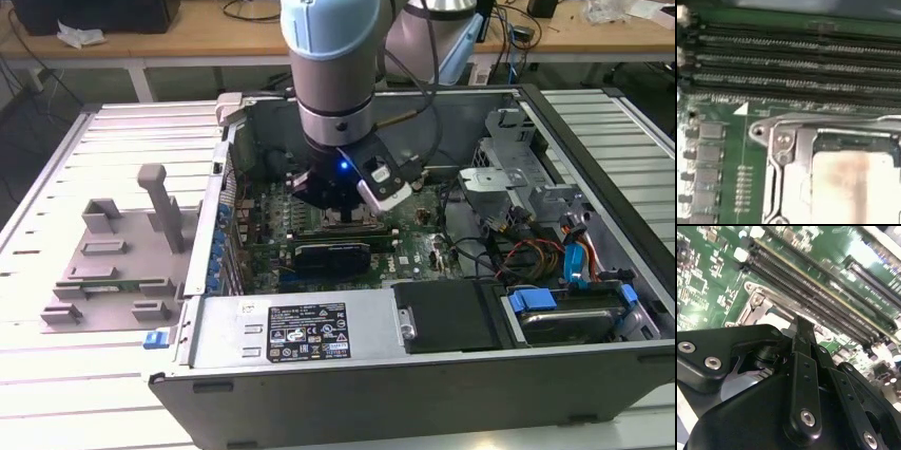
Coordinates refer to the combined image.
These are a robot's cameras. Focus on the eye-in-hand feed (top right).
Need depth of the cpu at (853, 200) from the camera. Tell me briefly. -> I'd say 187 mm.
Depth to the spot at (775, 23), please. Tell me briefly. -> I'd estimate 215 mm.
Camera-to-spot at (771, 214) range? Tell me briefly. -> That's 188 mm.
What's the camera depth reading for the spot at (859, 10)? Tell me briefly. -> I'd estimate 211 mm.
How far is the spot at (859, 10) away from the cpu at (853, 200)? Tell me briefly. -> The distance is about 97 mm.
Find out if the spot at (828, 165) is farther than 80 mm from the camera
Return a boolean. -> True
Tell me the distance between the camera and the spot at (878, 157). Tell me briefly. -> Close to 192 mm.
